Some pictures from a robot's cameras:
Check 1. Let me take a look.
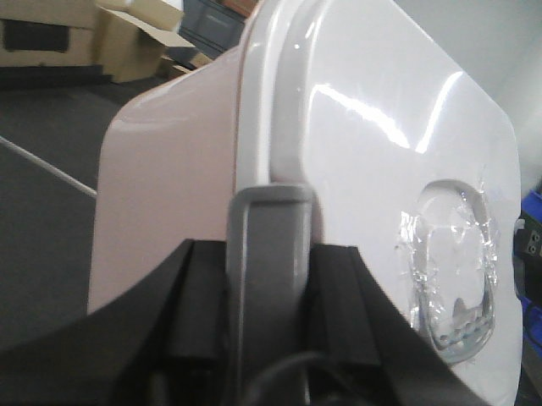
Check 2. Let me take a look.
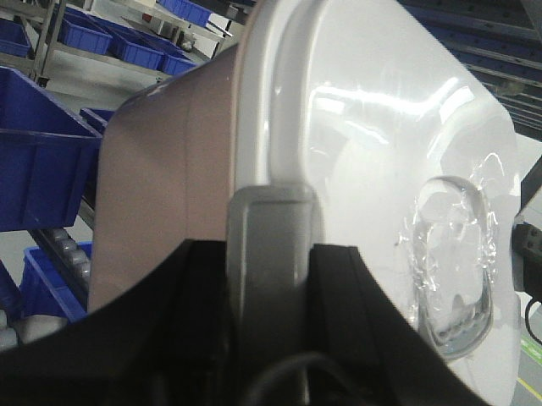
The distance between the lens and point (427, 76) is 7.6 inches.
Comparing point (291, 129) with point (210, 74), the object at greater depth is point (210, 74).
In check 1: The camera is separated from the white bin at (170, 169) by 6.3 inches.
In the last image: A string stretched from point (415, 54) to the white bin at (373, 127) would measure 1.7 inches.
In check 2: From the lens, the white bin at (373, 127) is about 6.4 inches away.
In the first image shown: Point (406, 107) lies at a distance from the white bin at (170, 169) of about 3.8 inches.
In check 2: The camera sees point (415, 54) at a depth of 7.1 inches.
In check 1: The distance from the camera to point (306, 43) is 4.8 inches.
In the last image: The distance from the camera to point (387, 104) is 6.7 inches.
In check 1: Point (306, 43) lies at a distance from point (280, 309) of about 3.0 inches.
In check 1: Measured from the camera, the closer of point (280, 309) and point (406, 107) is point (280, 309).
